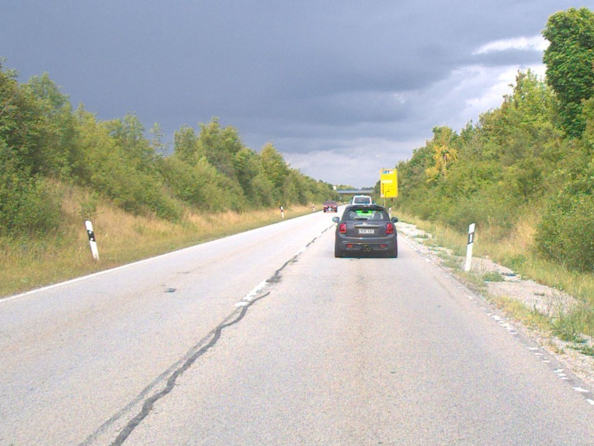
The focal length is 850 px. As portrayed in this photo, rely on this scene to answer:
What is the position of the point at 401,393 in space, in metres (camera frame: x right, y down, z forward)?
(0.84, 1.31, 6.84)

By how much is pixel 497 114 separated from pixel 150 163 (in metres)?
21.6

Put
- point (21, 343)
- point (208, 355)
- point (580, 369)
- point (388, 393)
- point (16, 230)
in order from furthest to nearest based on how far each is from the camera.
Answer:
point (16, 230), point (21, 343), point (208, 355), point (580, 369), point (388, 393)

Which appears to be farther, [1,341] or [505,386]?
[1,341]

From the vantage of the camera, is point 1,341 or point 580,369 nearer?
point 580,369

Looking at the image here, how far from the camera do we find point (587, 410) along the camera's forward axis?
6.20 meters

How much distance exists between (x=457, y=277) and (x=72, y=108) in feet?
79.0

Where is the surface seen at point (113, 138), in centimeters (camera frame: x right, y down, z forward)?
(-1015, -450, 4849)

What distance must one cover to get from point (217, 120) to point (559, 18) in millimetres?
41810

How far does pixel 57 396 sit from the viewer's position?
6.69 meters

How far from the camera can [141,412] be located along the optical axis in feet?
20.8

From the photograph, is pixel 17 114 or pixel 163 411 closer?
pixel 163 411

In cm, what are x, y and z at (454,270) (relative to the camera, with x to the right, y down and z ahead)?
(350, 102, 1871)

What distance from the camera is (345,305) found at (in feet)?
41.3

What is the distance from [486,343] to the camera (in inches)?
362

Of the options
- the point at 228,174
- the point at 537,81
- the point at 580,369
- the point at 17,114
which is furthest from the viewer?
the point at 228,174

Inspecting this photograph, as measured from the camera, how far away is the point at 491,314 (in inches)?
451

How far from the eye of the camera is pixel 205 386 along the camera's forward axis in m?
7.16

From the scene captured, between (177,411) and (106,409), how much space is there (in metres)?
0.57

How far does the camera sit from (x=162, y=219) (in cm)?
4249

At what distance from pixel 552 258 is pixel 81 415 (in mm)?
17921

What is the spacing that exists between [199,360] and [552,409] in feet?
11.4

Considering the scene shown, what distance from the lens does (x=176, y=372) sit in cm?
777
